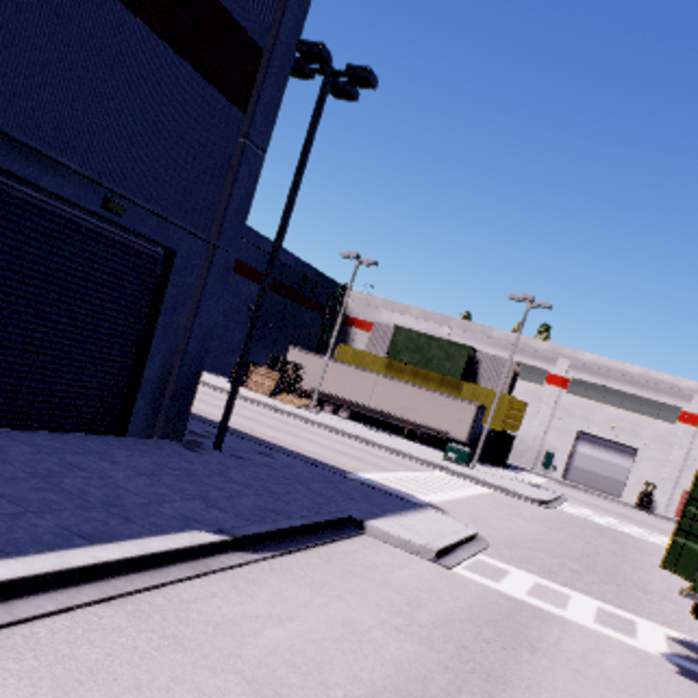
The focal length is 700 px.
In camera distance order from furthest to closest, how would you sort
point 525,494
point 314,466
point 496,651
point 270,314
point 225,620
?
point 270,314 → point 525,494 → point 314,466 → point 496,651 → point 225,620

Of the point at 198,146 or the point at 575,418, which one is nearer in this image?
the point at 198,146

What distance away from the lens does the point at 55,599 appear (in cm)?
676

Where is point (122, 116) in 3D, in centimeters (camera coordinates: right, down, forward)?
(-428, -424, 1385)

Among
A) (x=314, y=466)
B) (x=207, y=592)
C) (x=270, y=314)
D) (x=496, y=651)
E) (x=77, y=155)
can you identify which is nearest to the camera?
(x=207, y=592)

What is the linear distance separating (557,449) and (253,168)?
49.1 metres

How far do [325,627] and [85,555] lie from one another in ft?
10.2

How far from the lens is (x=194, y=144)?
1586cm

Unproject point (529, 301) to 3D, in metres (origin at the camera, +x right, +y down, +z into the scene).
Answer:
(9.76, -2.25, 38.90)

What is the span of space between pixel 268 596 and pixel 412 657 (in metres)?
2.06

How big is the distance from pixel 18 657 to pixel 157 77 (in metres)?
11.9

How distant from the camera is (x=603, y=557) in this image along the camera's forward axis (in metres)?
22.6

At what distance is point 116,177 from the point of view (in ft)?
46.0

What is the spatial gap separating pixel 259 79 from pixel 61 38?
5.72 meters

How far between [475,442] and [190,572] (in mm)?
42699

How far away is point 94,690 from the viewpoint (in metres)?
5.43

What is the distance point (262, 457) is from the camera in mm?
19091

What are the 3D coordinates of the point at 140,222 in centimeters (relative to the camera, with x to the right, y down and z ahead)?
(-434, -248, 1489)

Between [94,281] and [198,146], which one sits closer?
[94,281]

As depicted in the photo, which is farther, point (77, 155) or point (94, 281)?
point (94, 281)

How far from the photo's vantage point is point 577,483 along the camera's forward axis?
195ft

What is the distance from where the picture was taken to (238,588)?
894 cm

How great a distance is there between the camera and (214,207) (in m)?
17.0
